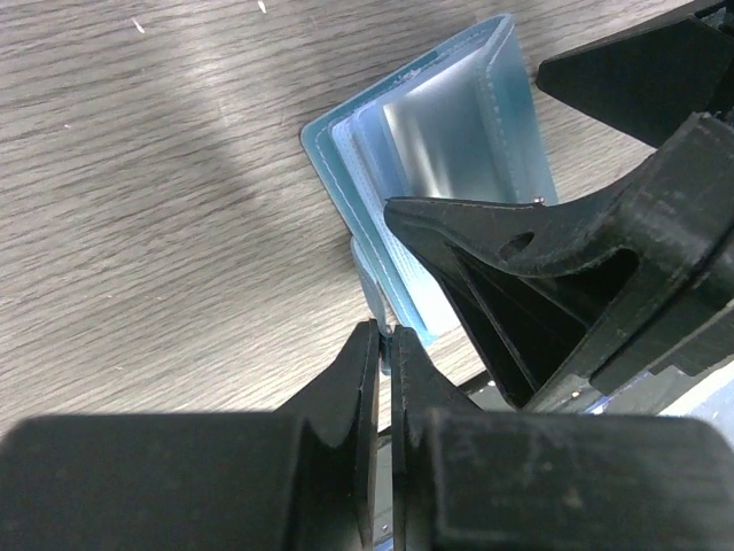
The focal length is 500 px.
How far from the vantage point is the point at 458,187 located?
188mm

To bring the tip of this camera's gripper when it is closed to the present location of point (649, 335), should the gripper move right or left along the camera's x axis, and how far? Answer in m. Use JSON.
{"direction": "right", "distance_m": 0.038}

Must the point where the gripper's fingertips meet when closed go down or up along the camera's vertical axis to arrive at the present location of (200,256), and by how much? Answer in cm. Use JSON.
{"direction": "up", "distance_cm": 2.5}

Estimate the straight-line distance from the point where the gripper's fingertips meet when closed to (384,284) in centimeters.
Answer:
4.7

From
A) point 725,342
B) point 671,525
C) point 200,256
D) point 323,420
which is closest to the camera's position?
point 671,525

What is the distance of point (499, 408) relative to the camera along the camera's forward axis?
0.829 ft

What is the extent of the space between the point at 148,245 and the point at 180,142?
0.107 ft

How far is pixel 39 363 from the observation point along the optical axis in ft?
0.501

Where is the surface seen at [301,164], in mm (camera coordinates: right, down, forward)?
(-22, -37, 168)

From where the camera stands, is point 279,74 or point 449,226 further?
point 279,74

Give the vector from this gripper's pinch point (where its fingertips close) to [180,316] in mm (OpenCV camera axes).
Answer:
(-66, -5, 18)

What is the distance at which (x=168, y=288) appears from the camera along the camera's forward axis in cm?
16.2

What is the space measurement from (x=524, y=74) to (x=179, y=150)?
0.413 ft

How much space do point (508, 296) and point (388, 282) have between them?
6.6 centimetres

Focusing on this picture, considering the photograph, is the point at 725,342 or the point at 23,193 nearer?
the point at 725,342

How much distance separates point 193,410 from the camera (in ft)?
0.597

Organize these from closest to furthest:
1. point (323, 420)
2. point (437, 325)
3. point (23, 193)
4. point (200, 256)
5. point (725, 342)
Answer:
1. point (323, 420)
2. point (725, 342)
3. point (23, 193)
4. point (200, 256)
5. point (437, 325)

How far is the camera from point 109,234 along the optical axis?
0.491 feet

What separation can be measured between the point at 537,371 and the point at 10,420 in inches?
6.16

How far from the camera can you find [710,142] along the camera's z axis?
6.1 centimetres

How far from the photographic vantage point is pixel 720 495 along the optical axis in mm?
30

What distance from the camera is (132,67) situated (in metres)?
0.138

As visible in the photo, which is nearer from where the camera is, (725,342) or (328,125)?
(725,342)

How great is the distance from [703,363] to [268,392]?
14.3 centimetres

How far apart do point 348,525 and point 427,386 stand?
3.2 centimetres

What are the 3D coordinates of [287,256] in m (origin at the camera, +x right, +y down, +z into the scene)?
(-0.028, -0.007, 0.176)

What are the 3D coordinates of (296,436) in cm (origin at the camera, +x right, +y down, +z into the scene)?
(-0.5, 1.2, 3.8)
